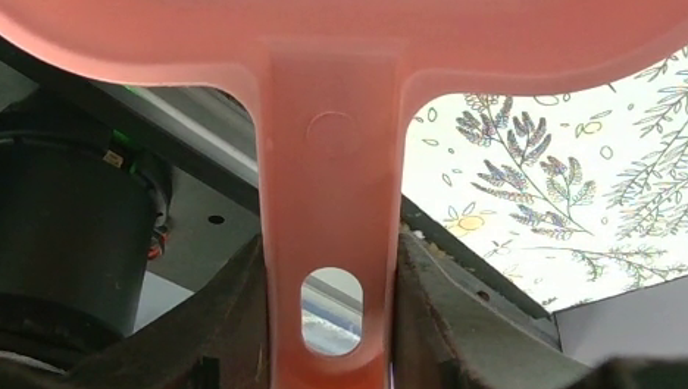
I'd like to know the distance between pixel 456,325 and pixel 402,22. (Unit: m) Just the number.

0.059

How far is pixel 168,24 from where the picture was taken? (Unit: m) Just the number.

0.119

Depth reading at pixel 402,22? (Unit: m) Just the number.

0.120

